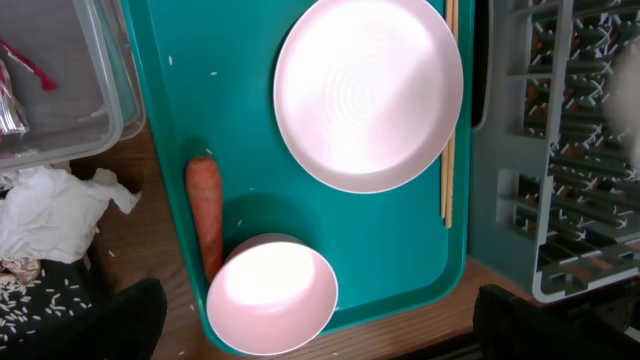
(1) In 3D, how far are the fingertips from the white napkin seen at (54, 204)? In cm, please. No need to be exact.
Solution: ~22 cm
(2) The orange carrot seen at (203, 179) - right of the hand or not?
Solution: no
(3) What two moves in the plane at right angles to the fingers would put the TCP in line with the white plate seen at (367, 85)? In cm, please. No need to be exact.
Solution: right 4 cm and up 2 cm
(4) Estimate the camera's range to the white plate seen at (367, 85). In cm, please. No need to be exact.
Solution: ~31 cm
(5) Advance the TCP 10 cm along its approach direction: would it remain short of the orange carrot seen at (203, 179)?
Solution: yes
